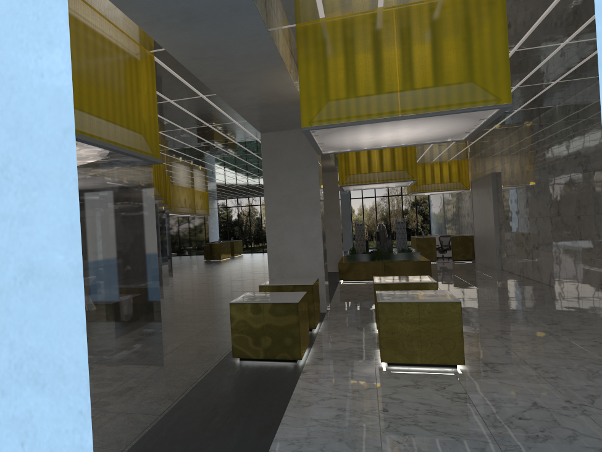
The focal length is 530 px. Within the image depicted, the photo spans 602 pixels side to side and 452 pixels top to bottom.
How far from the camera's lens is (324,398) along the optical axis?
7.94 m

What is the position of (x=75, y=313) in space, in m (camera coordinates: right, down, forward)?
(-0.37, 0.14, 0.81)

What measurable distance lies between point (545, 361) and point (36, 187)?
10662 mm

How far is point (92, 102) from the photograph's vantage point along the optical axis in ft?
23.5

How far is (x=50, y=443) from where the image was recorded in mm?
816

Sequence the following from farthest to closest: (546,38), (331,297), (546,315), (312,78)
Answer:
(331,297) > (546,315) > (546,38) > (312,78)

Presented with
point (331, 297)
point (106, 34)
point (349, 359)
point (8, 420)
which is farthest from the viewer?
point (331, 297)

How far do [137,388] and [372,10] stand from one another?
7219mm

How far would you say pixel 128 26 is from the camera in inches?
321

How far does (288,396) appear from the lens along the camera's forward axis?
7997 mm

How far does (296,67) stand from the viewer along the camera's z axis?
1140 centimetres

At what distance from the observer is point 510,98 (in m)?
8.86

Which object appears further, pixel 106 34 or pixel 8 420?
pixel 106 34

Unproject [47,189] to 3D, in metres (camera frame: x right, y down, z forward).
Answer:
(-0.42, -0.06, 0.81)

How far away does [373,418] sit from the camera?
7.15 m

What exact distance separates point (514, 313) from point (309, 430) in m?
9.92

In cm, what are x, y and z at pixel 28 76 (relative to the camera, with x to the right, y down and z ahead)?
(-45, -25, 82)

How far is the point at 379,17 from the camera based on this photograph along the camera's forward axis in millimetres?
9045

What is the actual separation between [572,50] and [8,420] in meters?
14.0

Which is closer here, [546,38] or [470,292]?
[546,38]

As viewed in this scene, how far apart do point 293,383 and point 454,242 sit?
26.4m

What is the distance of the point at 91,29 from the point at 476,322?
11.0m

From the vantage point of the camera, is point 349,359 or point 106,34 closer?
point 106,34
